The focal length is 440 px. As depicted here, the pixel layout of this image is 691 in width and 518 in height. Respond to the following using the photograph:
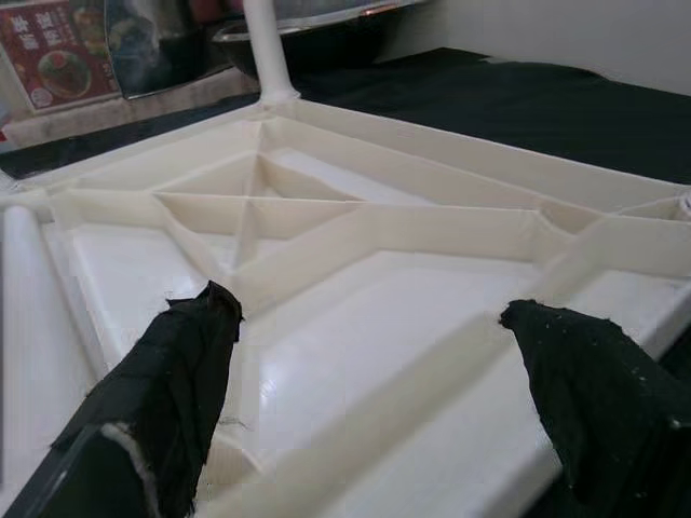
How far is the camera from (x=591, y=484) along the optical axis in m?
0.072

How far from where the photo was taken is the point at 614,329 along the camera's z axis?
0.250ft

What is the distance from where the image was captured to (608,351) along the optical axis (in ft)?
0.231

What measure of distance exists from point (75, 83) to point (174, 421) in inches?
39.35

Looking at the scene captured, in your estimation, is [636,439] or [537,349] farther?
[537,349]

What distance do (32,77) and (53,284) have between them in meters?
0.794

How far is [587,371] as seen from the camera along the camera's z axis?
0.073 meters

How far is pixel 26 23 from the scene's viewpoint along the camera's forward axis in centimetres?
79.3

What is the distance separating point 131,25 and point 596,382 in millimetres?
1010

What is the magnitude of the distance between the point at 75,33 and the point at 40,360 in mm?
872

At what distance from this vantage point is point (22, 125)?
2.701 ft

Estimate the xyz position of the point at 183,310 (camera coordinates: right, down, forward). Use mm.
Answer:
(-32, 10, 84)

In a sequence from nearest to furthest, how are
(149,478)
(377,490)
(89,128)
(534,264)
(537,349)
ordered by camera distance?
(149,478) → (537,349) → (377,490) → (534,264) → (89,128)

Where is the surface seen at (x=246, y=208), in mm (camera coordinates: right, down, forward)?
(-66, -31, 279)

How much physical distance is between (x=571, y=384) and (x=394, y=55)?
824 millimetres

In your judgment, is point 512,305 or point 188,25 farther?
point 188,25

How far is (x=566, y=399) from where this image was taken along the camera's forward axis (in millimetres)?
79

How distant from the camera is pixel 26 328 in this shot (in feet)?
0.689

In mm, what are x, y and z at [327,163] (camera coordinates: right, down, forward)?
(-20, -84, 392)

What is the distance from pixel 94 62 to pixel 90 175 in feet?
1.968

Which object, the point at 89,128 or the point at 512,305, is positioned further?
the point at 89,128

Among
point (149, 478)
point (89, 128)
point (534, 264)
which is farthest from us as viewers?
point (89, 128)

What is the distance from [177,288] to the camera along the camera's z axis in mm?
252
